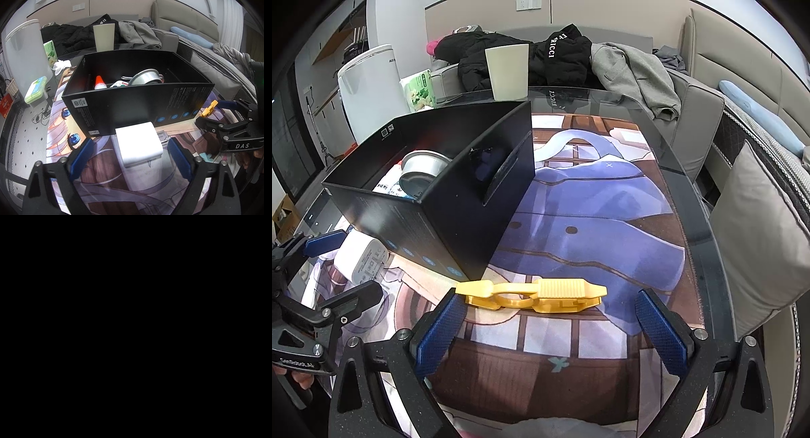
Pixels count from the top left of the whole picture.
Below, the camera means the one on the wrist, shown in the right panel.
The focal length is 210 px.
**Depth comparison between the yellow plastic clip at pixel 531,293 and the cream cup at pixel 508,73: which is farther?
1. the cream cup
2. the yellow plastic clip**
1. the cream cup

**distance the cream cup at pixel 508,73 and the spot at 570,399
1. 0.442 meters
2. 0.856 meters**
1. 0.442 meters

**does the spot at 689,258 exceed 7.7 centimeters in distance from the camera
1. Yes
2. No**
1. Yes

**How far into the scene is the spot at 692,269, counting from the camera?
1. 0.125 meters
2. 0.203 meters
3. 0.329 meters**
1. 0.125 meters

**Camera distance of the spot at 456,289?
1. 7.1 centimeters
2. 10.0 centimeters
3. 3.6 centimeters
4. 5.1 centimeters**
2. 10.0 centimeters

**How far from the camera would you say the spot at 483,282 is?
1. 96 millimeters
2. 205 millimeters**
1. 96 millimeters

